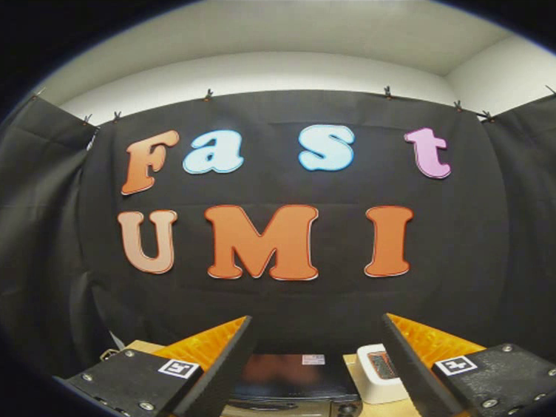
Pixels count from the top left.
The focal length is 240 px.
does the toaster oven at column 294, row 392 exceed 0.17 meters in distance from the camera
Answer yes or no.
yes
Between the white box at column 377, row 381 and pixel column 202, row 224, what's closest to the camera? Use a full sentence.
Between pixel column 202, row 224 and the white box at column 377, row 381, the nearer to the camera turns out to be the white box at column 377, row 381.
From this vantage point, how far off is pixel column 388, row 66? A rough figure will do. Use a full sentence.
The z-distance from the camera to pixel column 388, row 66 is 1.55 meters.
Range to pixel column 414, row 119? A rough figure will do. Use a full sentence.
Relative to the camera, pixel column 414, row 119 sits at a depth of 0.82 meters.
please estimate depth for pixel column 419, row 267
A rough figure will do. Use a full sentence.
Along the camera's viewing axis, pixel column 419, row 267 is 0.72 meters out.
camera to pixel column 504, row 294 distance pls
A rough figure will do. Use a full sentence.
The camera's distance to pixel column 504, row 294 comes out to 0.64 meters.
